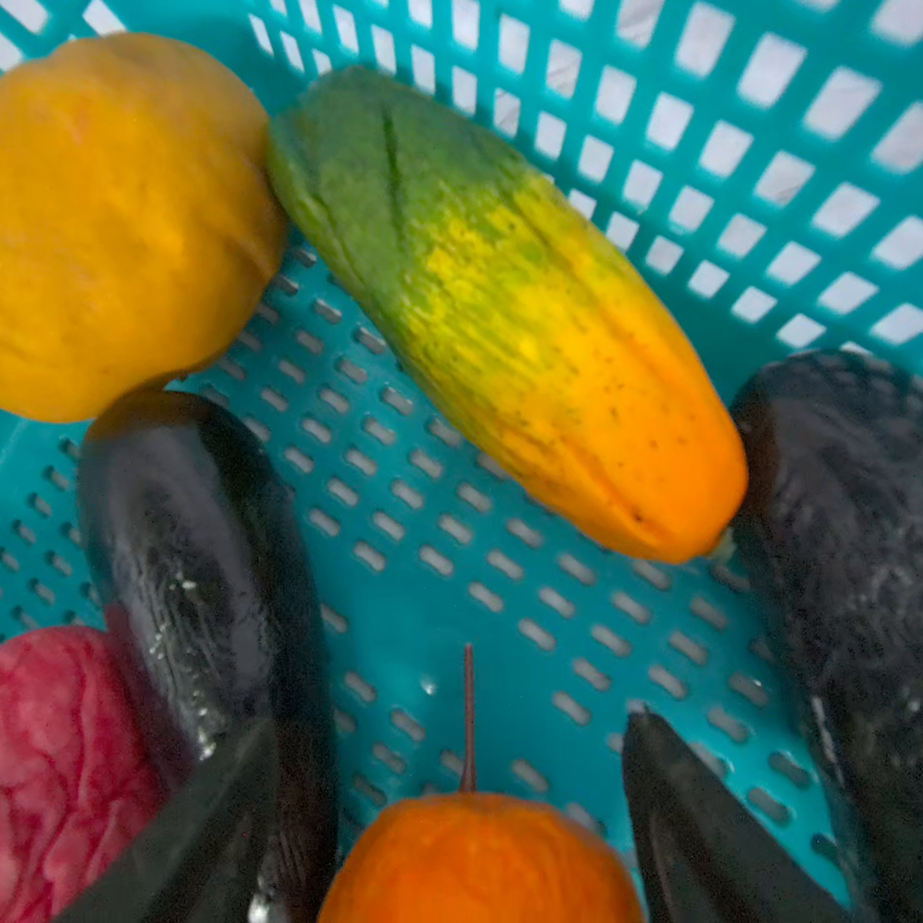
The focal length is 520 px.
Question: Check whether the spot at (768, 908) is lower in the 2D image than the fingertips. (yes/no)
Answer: yes

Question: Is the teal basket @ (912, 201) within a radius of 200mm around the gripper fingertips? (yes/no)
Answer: yes

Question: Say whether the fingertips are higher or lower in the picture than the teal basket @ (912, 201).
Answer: lower

